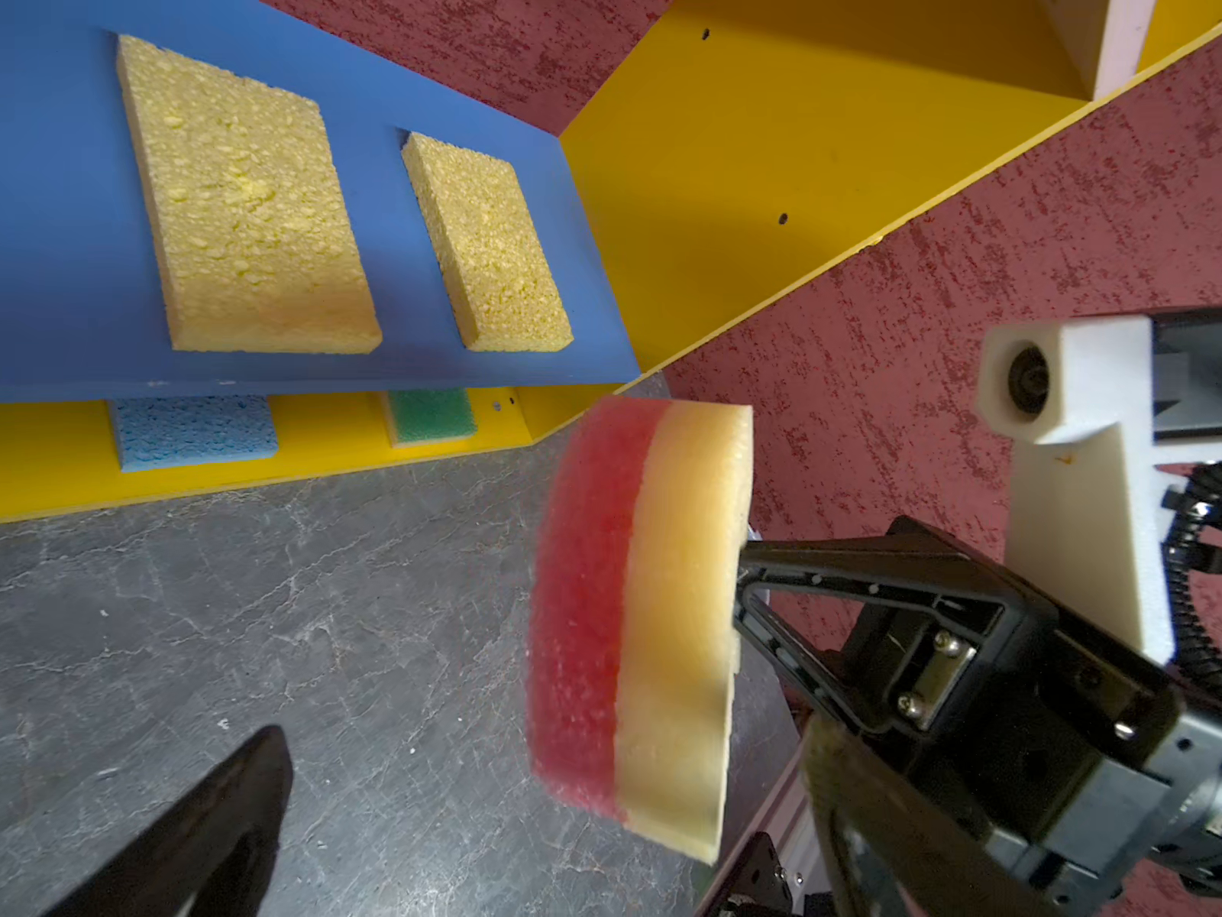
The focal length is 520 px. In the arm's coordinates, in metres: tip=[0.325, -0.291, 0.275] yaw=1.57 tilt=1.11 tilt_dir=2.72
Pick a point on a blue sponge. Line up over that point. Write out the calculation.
Blue sponge: pixel (218, 428)
Going straight down, the gripper lands at: (220, 754)
Error right in the picture ≈ -0.047 m
Error up in the picture ≈ 0.155 m
Picture right, in the arm's axes = (cos(yaw), sin(yaw)) = (cos(1.57), sin(1.57)) = (0.001, 1.000)
Picture up, in the arm's axes = (-sin(yaw), cos(yaw)) = (-1.000, 0.001)
Move = error right × picture right + error up × picture up = -0.047 × (0.001, 1.000) + 0.155 × (-1.000, 0.001) = (-0.155, -0.047) m
Goal = tip + move = (0.325, -0.291) + (-0.155, -0.047) = (0.170, -0.338) m
Length of the move = √((-0.155)² + (-0.047)²) = 0.162 m
Lined up already (within 0.02 m)? 0.162 ≥ 0.02, so no
